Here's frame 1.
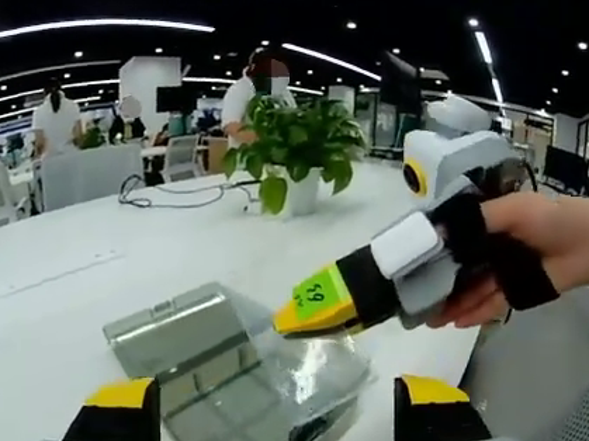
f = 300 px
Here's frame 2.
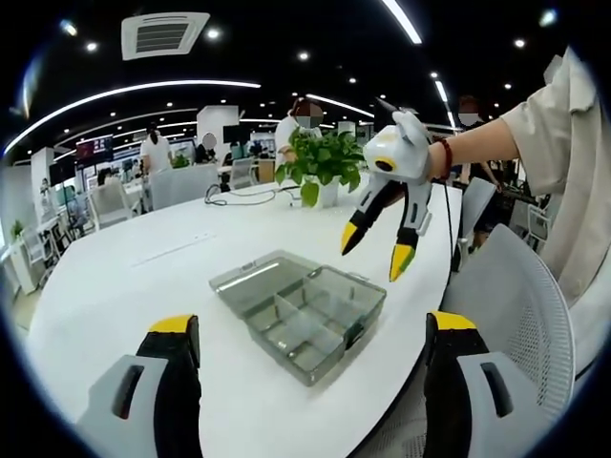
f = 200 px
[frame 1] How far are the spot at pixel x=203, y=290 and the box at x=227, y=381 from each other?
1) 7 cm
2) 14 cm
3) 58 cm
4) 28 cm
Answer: 2) 14 cm
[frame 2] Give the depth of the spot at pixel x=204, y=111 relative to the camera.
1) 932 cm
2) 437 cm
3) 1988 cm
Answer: 2) 437 cm
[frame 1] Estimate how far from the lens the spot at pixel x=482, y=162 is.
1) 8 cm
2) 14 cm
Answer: 2) 14 cm
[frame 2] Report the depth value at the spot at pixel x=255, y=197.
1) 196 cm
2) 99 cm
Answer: 2) 99 cm
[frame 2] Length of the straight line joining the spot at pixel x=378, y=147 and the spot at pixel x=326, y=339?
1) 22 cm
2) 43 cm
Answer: 1) 22 cm
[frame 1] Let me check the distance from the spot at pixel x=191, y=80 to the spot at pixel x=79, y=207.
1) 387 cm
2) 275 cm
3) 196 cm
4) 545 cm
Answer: 4) 545 cm
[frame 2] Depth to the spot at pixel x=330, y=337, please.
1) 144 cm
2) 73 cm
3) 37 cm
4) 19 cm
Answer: 4) 19 cm
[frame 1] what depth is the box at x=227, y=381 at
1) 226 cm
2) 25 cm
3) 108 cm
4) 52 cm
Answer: 2) 25 cm
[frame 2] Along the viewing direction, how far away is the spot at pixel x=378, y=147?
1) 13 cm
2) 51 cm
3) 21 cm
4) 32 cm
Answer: 3) 21 cm
